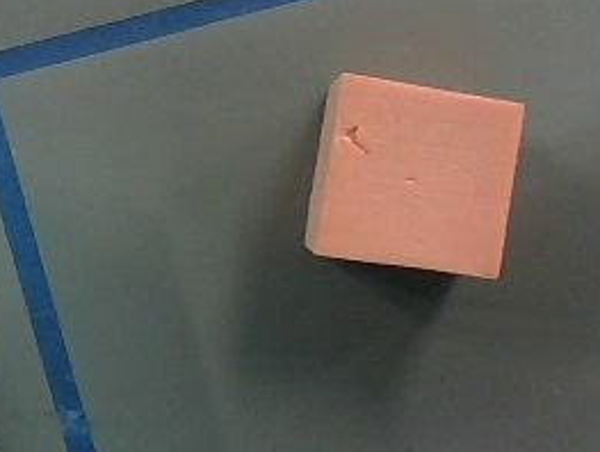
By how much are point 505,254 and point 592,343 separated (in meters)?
0.049

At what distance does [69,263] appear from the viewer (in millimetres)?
398

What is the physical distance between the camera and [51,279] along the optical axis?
15.68 inches

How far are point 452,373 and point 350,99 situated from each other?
0.413 feet

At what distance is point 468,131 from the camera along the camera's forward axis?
34.8 centimetres

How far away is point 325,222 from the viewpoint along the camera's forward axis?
0.346 meters

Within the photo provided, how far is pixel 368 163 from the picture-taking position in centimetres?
34.6

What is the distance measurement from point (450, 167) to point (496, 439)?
124 millimetres

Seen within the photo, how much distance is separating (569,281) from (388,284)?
0.071m

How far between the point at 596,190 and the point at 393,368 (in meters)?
0.106

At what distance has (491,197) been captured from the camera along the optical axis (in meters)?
0.349

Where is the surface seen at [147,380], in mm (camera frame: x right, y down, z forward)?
(-57, 58, 403)

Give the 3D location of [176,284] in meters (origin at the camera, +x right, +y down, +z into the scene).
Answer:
(-0.046, 0.022, 0.402)

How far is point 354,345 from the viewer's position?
1.339 feet

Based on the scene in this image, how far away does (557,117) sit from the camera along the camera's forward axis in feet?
1.345

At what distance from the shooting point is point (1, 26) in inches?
15.45

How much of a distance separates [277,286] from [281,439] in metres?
0.058

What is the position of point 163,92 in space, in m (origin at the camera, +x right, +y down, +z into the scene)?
(-0.051, -0.050, 0.398)
